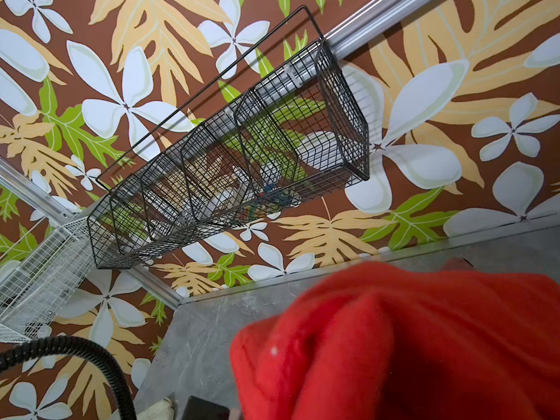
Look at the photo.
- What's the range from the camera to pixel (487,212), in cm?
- 47.8 cm
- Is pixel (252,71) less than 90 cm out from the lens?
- yes
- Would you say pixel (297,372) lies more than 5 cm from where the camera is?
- yes
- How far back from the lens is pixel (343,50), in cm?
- 33.6 cm
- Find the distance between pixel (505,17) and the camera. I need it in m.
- 0.304 m
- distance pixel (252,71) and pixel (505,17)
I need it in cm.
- 30.9 cm
